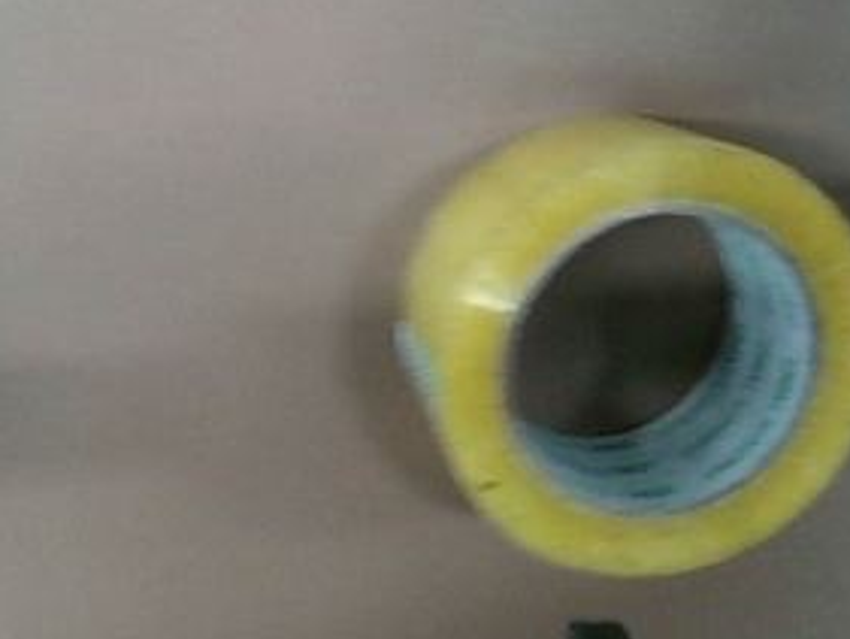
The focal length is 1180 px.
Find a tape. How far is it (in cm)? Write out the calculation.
Pixel: (663, 498)
Endpoints: (573, 564), (699, 137)
Apparent size = √((699 - 573)² + (564 - 137)²) = 445 px
True size ≈ 10.8 cm
Distance = focal length × true size / apparent size = 1180 × 10.8 / 445 = 28.6 cm
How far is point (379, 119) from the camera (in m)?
0.31
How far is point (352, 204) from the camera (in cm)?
31.3
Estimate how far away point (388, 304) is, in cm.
32.0
